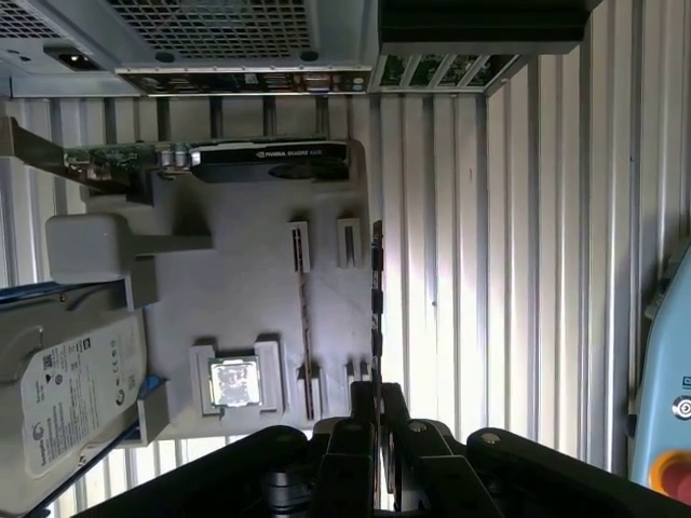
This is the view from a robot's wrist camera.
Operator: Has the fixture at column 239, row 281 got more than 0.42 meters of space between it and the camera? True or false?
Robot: false
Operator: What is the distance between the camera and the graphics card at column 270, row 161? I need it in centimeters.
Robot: 24.1 centimeters
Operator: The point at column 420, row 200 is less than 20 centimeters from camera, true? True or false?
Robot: false
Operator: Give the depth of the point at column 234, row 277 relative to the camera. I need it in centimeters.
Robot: 31.5 centimeters
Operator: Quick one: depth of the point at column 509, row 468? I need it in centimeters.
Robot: 10.0 centimeters
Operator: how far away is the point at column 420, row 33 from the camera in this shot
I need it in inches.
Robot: 7.1 inches
